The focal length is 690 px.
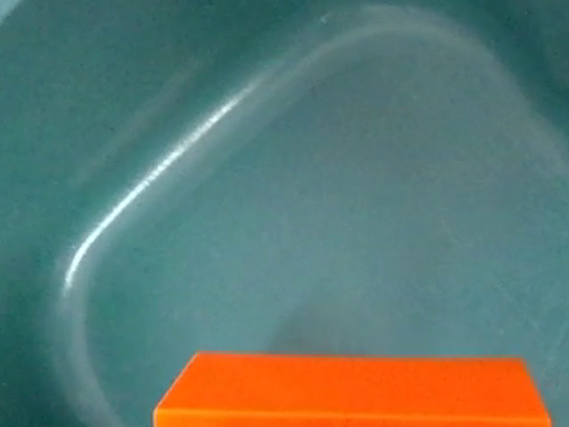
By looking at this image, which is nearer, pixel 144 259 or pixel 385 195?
pixel 385 195

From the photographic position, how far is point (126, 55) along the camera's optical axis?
0.458 ft

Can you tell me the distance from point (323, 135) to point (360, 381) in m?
0.081

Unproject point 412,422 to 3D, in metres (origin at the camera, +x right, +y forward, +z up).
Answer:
(0.015, 0.078, -0.024)

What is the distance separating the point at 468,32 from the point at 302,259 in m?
0.062

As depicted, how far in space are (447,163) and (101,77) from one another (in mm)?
73

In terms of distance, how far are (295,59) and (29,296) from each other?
3.47 inches

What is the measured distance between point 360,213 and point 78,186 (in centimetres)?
6.6

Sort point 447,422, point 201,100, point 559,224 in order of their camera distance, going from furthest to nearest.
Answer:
point 201,100, point 559,224, point 447,422

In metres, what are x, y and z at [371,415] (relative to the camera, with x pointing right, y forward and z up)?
(0.010, 0.078, -0.023)

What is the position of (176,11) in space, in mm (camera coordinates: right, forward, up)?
(-20, 134, 39)

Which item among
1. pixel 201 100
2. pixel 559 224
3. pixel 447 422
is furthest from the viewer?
pixel 201 100

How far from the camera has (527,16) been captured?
0.375ft

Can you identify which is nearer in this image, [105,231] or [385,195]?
[385,195]

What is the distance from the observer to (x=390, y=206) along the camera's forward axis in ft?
0.500

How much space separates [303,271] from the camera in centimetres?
16.1

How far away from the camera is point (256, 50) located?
0.156 m

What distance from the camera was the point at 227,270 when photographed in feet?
0.550

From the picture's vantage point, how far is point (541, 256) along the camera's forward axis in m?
0.140

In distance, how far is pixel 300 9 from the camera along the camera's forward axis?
14.8cm

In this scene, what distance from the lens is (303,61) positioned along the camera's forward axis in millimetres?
157

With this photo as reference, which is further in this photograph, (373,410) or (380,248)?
(380,248)
